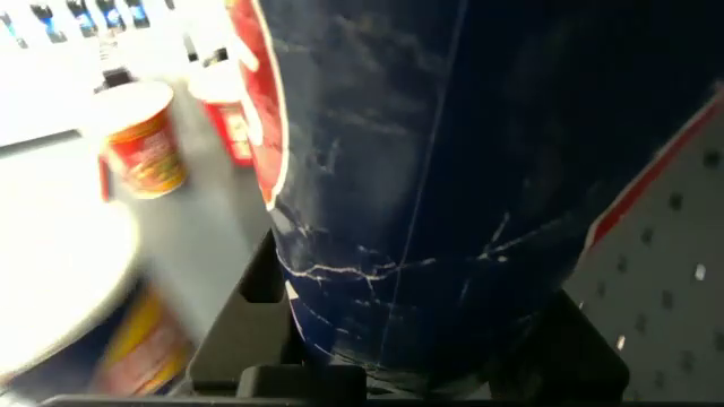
So how far away from us is the spot at (199, 219) in this picture (cm)? Digits only. 45
Checking: how far is the spot at (209, 224) from my camera right now (cm)? Digits only. 44
Identify whichever of the spot at (181, 193) and the spot at (196, 310) lies farther from the camera. spot at (181, 193)
How far does the camera sit from the spot at (218, 217) (cm)? Digits only. 45
What is the depth value of the spot at (135, 197) (cm)? Digits only. 48
